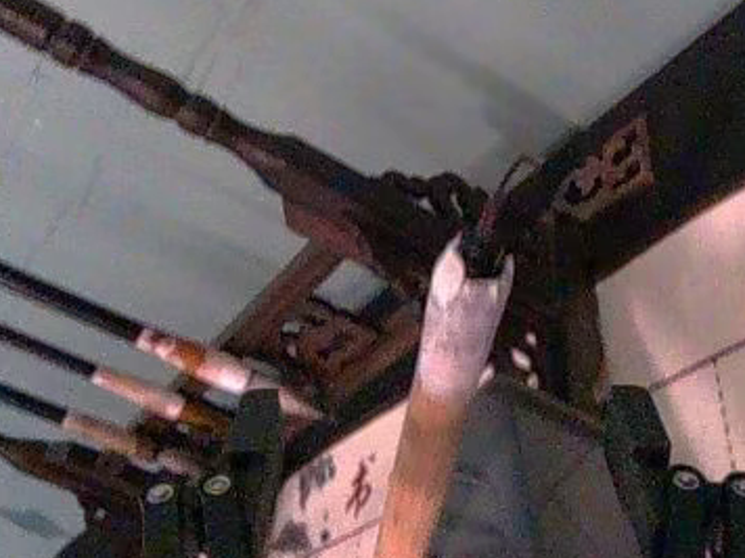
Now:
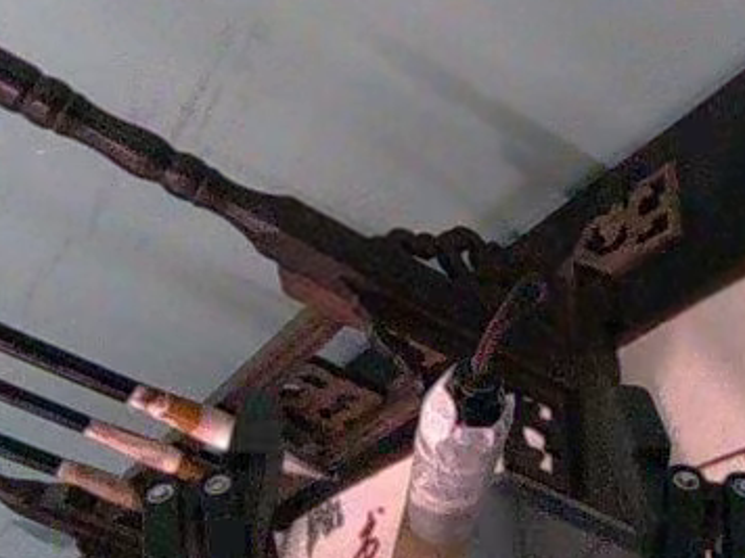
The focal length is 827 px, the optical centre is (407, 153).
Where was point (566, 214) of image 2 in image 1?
[542, 173]
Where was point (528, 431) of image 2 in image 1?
[515, 353]
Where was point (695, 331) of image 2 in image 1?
[664, 260]
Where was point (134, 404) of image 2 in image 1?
[142, 345]
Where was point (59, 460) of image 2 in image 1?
[64, 411]
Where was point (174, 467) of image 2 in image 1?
[178, 411]
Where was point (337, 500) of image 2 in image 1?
[329, 455]
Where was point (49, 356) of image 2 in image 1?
[61, 298]
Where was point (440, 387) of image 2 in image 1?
[448, 253]
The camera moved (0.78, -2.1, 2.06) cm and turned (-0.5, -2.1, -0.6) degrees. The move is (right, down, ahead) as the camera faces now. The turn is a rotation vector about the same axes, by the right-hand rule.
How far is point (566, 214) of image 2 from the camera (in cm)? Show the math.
Match in image 1: (542, 173)
Lens distortion: small
With the camera's turn undone = (542, 173) rotated by (0.5, 2.1, 0.6) degrees = (573, 167)
Parallax in y = 167 - 214 = -47 px
Pixels from centre = 167 - 153 = 14 px
Depth = (focal length × move down - pixels from centre × move ahead) / parallax = (827 × (-2.1) - 14 × 2.06) / (-47) = (-1736.7 - 28.84) / (-47) = -1765.54 / (-47) = 37.6 cm
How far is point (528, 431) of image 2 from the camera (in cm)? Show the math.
Match in image 1: (515, 353)
Lens distortion: small
With the camera's turn undone = (515, 353) rotated by (0.5, 2.1, 0.6) degrees = (544, 348)
Parallax in y = 348 - 431 = -83 px
Pixels from centre = 348 - 153 = 195 px
Depth = (focal length × move down - pixels from centre × move ahead) / parallax = (827 × (-2.1) - 195 × 2.06) / (-83) = (-1736.7 - 401.7) / (-83) = -2138.4 / (-83) = 25.8 cm
